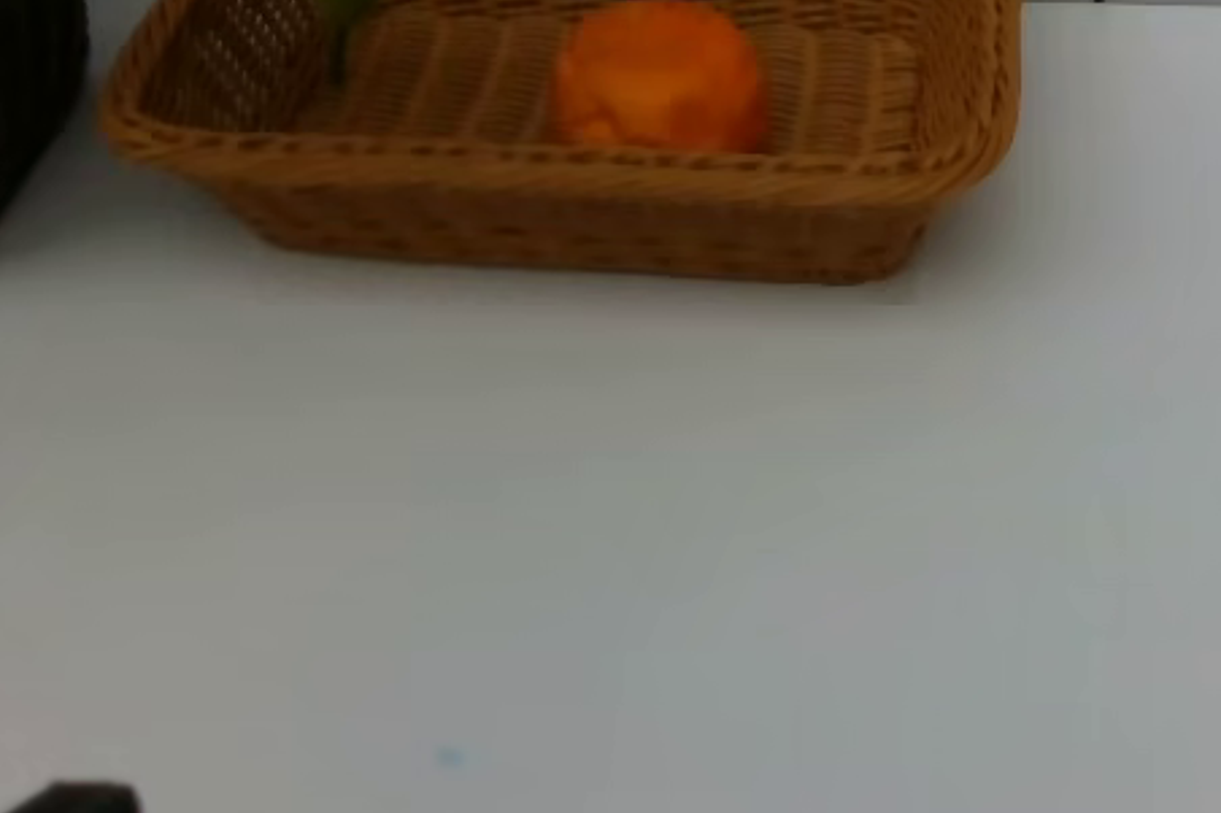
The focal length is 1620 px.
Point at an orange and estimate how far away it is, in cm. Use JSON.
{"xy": [657, 71], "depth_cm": 53.3}
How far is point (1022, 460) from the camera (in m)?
0.505
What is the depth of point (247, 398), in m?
0.531
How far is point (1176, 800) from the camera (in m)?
0.421
